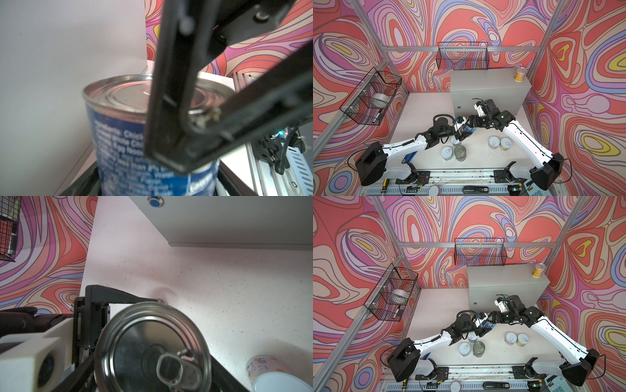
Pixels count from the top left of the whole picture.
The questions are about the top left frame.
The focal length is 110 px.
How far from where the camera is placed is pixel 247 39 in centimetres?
8.3

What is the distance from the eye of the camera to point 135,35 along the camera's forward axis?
37.0cm

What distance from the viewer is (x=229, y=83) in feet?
1.63

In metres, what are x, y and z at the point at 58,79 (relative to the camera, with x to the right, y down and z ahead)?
(-0.157, -0.025, 0.173)

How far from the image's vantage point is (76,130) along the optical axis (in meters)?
0.23

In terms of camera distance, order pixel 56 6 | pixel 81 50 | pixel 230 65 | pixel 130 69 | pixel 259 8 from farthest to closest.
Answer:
pixel 230 65
pixel 130 69
pixel 81 50
pixel 56 6
pixel 259 8

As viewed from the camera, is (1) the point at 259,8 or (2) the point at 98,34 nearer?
(1) the point at 259,8

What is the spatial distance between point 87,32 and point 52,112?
142mm

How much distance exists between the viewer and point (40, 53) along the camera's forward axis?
145mm

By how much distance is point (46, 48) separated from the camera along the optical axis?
0.493 ft

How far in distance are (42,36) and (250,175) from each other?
455 millimetres

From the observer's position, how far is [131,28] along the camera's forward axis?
0.34 m

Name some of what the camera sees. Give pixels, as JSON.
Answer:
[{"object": "can", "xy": [122, 144]}]

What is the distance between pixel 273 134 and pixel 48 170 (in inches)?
20.89

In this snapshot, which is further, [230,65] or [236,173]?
[230,65]

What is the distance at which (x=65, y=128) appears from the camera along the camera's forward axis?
20.1 cm

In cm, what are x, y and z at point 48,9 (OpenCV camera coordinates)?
(-14.3, -10.6, 14.3)

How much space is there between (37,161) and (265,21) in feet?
0.99
